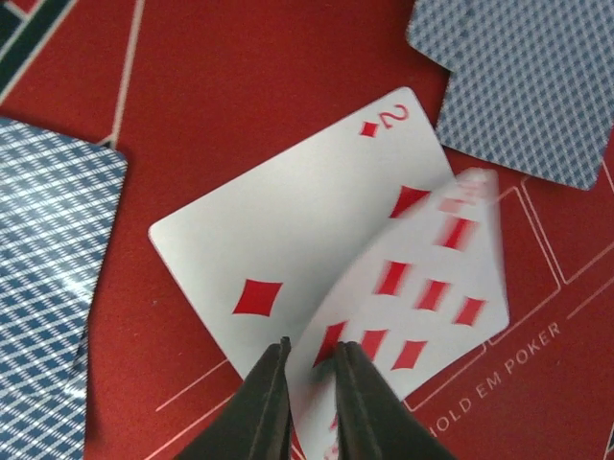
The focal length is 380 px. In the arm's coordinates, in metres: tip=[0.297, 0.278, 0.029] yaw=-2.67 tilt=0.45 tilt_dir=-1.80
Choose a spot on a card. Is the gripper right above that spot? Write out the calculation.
Card: pixel (256, 251)
Spot straight below the gripper: (314, 361)
Offset right in the picture ≈ -0.011 m
Offset up in the picture ≈ 0.027 m
Picture right, in the arm's axes = (cos(yaw), sin(yaw)) = (cos(-2.67), sin(-2.67)) = (-0.891, -0.454)
Picture up, in the arm's axes = (-sin(yaw), cos(yaw)) = (0.454, -0.891)
Move = offset right · picture right + offset up · picture up = -0.011 · (-0.891, -0.454) + 0.027 · (0.454, -0.891) = (0.022, -0.019) m
New position = tip + move = (0.297, 0.278) + (0.022, -0.019) = (0.319, 0.259) m
Distance to move = √(0.022² + (-0.019)²) = 0.029 m
Lined up (within 0.02 m)? 0.029 ≥ 0.02, so no
